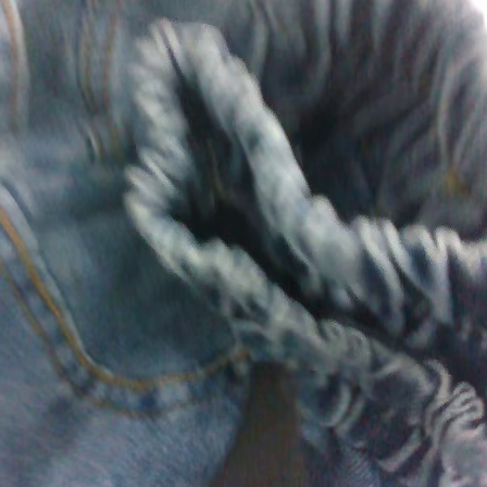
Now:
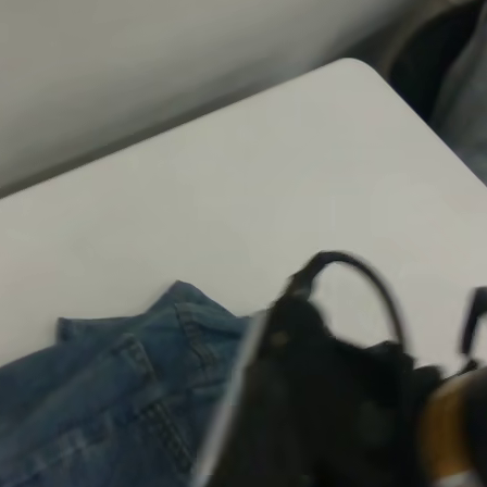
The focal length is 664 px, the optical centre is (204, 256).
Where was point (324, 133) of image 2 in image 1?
out of view
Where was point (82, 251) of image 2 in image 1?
out of view
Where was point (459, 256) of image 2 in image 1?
out of view
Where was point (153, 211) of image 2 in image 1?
out of view
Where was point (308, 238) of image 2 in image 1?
out of view
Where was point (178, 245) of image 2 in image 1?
out of view
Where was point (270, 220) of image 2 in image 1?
out of view
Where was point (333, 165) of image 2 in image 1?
out of view
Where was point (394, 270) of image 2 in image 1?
out of view
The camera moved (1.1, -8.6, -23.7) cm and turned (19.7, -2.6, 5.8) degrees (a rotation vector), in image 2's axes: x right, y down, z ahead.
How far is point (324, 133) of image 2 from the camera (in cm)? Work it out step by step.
Same point in image 1: out of view, so can't triangulate
Depth by eye ≈ 56.9 cm
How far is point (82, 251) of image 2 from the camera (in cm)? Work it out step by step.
Same point in image 1: out of view, so can't triangulate
Depth by eye ≈ 43.9 cm
